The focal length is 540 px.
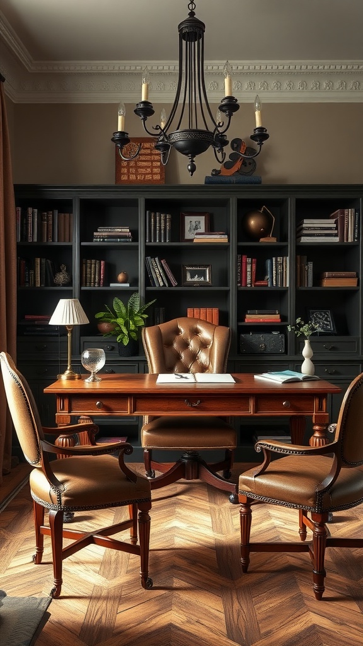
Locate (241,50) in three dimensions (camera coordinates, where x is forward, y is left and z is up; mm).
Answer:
(4199, -472, 2134)

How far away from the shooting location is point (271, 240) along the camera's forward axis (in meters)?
4.28

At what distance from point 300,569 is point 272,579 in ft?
0.56

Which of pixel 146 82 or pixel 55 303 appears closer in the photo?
pixel 146 82

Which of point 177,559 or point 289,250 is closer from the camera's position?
point 177,559

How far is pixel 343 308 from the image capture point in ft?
15.1

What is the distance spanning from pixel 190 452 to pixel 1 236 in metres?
1.98

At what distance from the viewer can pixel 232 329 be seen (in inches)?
167

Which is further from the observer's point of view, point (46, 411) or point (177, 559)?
point (46, 411)

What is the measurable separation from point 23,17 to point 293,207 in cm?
237

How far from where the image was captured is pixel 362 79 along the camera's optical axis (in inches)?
177

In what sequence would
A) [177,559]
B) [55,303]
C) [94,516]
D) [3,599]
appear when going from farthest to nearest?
[55,303] > [94,516] > [177,559] > [3,599]

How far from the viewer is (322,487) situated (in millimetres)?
2223

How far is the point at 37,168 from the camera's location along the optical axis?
4.59m

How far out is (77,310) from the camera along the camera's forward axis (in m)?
3.45

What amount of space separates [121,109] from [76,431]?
1579mm

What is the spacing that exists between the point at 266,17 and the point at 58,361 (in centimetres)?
291

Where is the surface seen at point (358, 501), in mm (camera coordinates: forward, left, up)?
(2338, -772, -781)

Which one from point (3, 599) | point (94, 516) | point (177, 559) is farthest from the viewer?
point (94, 516)

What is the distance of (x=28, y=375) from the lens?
4230 millimetres

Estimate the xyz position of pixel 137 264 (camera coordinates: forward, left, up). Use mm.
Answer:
(4617, 378, 503)

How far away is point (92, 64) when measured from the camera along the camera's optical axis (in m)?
4.39

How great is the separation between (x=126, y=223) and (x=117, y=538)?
2.69 meters
